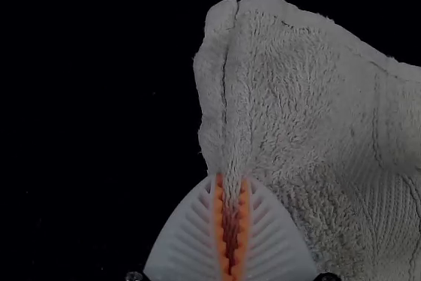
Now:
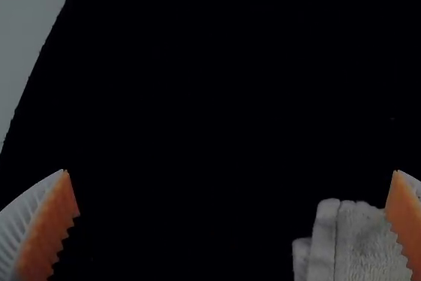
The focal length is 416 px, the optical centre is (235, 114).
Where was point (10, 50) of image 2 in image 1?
out of view
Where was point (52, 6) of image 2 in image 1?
out of view
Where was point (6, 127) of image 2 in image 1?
out of view
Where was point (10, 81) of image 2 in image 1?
out of view
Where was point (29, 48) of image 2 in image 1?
out of view
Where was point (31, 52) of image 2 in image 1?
out of view
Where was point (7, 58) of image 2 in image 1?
out of view
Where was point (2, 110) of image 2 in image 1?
out of view
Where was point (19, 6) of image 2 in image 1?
out of view
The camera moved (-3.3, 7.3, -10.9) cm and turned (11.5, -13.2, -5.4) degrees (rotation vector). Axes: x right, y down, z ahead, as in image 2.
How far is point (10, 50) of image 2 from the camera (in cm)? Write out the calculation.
In image 1: out of view, so can't triangulate
Estimated depth: about 42.7 cm
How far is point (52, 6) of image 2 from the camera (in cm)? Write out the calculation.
In image 1: out of view, so can't triangulate
Estimated depth: about 46.8 cm
